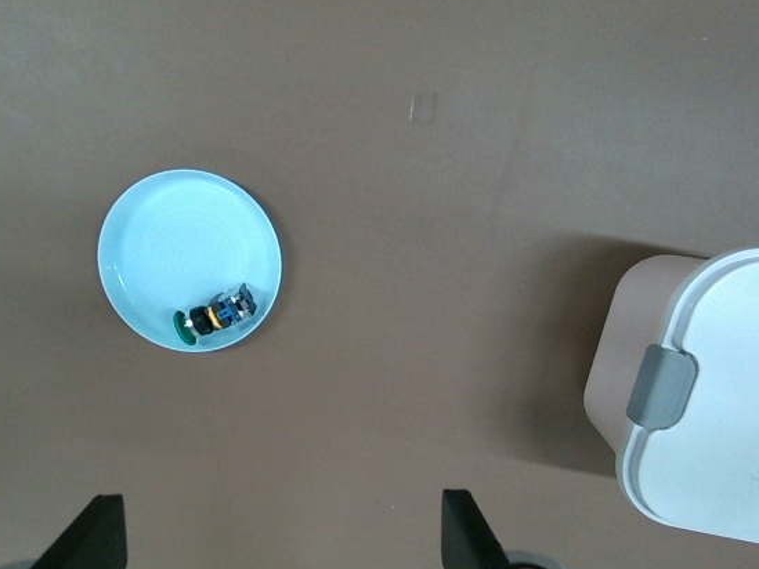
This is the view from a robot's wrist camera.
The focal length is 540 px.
the plate vs the box farther = plate
the plate width (real) (centimetres) = 18.5
the box seen at (704,420) / the plate seen at (173,247) distance (centimetres) = 48.9
